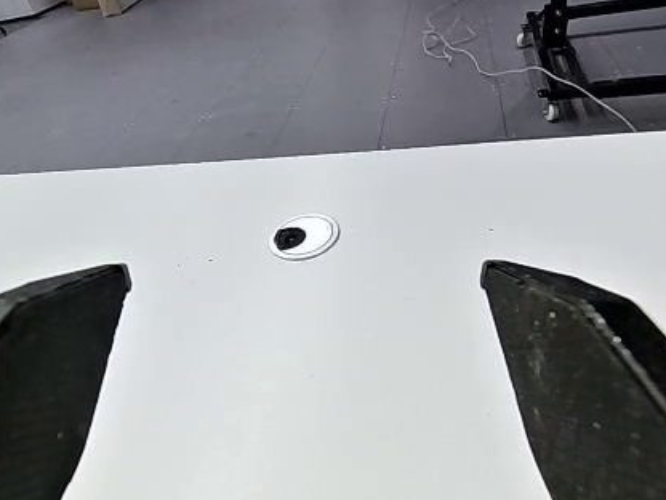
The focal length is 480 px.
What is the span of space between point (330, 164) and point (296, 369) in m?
0.22

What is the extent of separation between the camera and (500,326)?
9.5 cm

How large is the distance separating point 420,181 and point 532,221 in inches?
3.69

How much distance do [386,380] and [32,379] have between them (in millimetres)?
223

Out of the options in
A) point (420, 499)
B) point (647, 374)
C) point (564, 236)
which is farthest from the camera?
point (564, 236)

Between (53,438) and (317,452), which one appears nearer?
(53,438)

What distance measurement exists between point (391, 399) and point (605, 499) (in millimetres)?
200

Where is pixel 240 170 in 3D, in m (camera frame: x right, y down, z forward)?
(-0.089, -0.077, 0.466)

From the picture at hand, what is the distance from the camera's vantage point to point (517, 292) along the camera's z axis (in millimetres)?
87

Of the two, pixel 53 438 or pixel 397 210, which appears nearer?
pixel 53 438

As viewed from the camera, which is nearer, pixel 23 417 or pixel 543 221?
pixel 23 417

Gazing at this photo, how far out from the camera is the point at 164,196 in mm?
456

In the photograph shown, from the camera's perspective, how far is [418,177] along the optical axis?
0.41 meters

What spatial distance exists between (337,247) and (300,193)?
0.08 meters

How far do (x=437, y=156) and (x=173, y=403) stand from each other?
11.37 inches

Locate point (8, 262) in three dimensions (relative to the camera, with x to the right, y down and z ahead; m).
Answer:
(-0.295, 0.011, 0.420)

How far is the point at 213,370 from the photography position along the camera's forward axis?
0.29m

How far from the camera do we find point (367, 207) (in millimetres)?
388

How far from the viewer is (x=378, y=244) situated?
353 mm

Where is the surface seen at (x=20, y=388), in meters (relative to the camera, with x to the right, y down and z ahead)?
(-0.042, 0.019, 0.063)

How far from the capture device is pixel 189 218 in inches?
16.54

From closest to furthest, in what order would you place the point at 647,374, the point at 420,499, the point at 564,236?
the point at 647,374
the point at 420,499
the point at 564,236

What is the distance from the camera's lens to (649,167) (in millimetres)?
366
